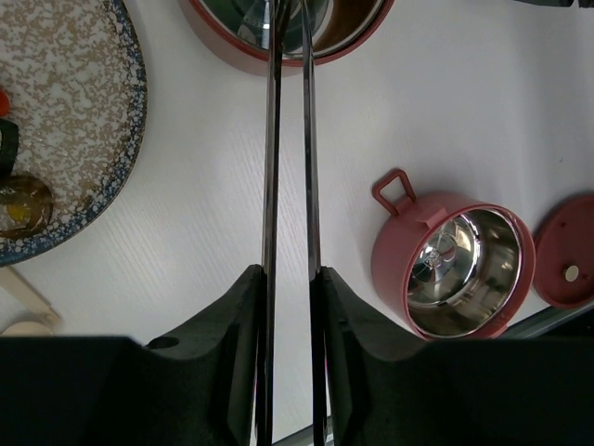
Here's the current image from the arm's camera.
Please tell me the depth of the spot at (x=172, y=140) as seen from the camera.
About 30.0 centimetres.
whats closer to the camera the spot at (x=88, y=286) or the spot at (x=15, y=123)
The spot at (x=15, y=123).
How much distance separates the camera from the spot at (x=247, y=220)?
About 33.4 centimetres.
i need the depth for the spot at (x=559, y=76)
About 37.8 centimetres.
